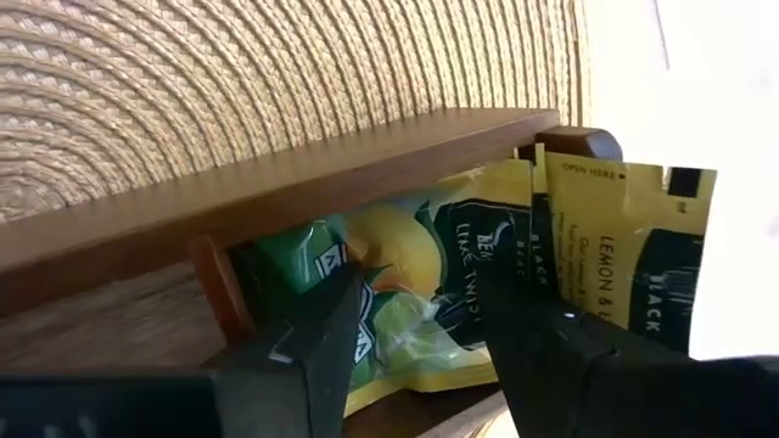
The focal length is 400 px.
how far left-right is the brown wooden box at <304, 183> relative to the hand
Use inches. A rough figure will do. left: 1
